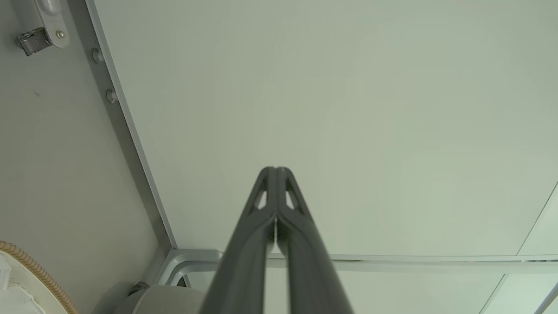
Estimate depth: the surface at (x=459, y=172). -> 63.3 centimetres
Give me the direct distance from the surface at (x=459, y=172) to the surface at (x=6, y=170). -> 90.1 centimetres
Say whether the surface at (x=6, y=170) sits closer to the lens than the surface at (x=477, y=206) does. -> yep
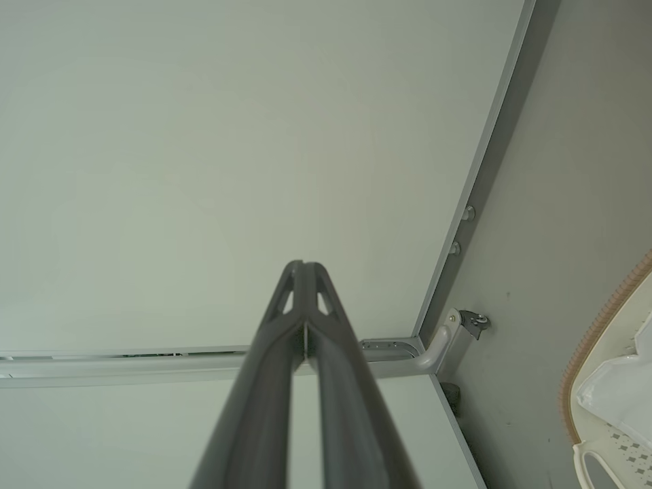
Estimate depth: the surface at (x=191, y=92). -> 50.5 centimetres
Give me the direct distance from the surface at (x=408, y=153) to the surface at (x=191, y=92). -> 39.0 centimetres
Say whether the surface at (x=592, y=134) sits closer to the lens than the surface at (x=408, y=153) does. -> yep
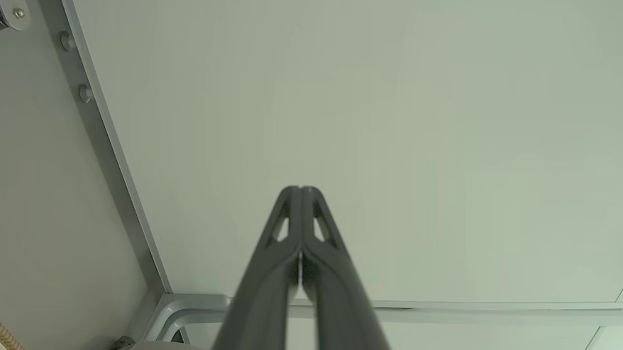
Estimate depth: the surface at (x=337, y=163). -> 64.4 centimetres
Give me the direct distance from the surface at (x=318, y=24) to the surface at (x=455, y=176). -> 35.4 centimetres
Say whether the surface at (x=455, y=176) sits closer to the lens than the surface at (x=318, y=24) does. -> nope
